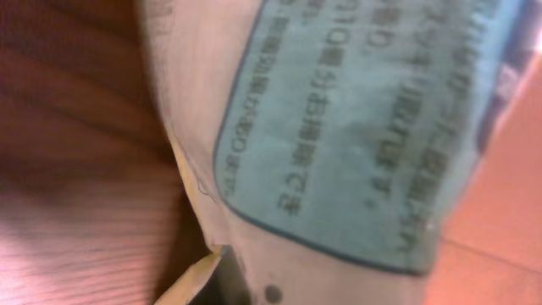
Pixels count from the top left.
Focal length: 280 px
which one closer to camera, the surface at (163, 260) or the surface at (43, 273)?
The surface at (43, 273).
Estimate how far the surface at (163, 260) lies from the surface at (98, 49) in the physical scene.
97 mm.
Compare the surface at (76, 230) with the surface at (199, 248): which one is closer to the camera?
The surface at (76, 230).
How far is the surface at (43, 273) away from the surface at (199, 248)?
66 mm.
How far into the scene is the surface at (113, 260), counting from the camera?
116 mm.
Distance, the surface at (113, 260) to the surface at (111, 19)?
97 mm.
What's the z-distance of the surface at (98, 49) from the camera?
101 mm.
